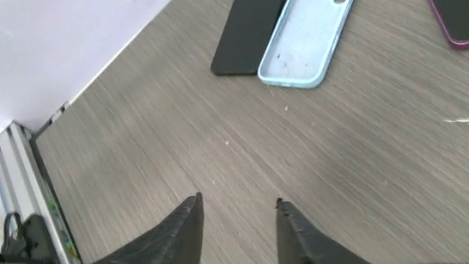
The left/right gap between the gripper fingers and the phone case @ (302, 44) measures 65mm right.
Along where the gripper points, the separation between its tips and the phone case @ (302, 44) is 278mm.
